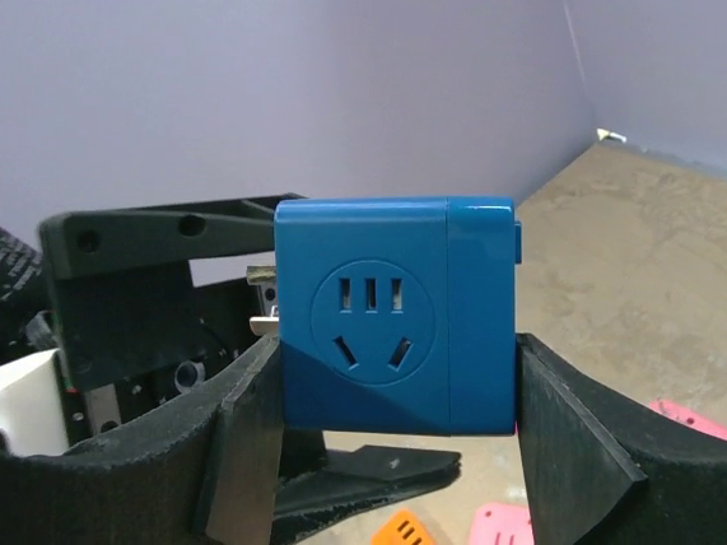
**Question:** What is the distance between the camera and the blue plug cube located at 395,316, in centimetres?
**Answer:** 13.0

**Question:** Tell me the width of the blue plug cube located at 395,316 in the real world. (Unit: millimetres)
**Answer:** 56

